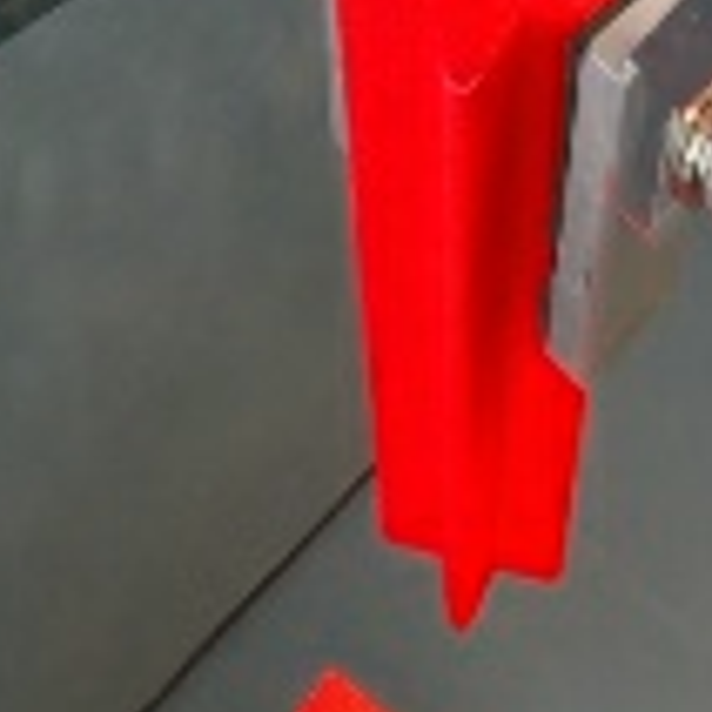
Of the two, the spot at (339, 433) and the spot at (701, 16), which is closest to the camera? The spot at (701, 16)
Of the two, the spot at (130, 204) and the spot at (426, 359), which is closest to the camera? The spot at (426, 359)
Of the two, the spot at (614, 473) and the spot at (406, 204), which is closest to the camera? The spot at (406, 204)
